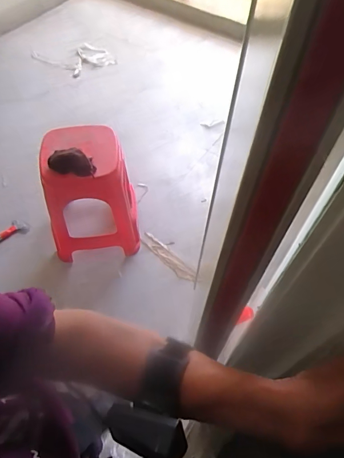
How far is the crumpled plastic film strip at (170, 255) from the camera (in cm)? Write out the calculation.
Edges: (143, 234), (194, 281)
Actual size ≈ 28.7 cm
Size in the image = sqrt((194 - 143)^2 + (281 - 234)^2) = 69 px
Focal length ≈ 360 px
Distance = focal length * actual size / size in the image = 360 * 28.7 / 69 = 149.7 cm
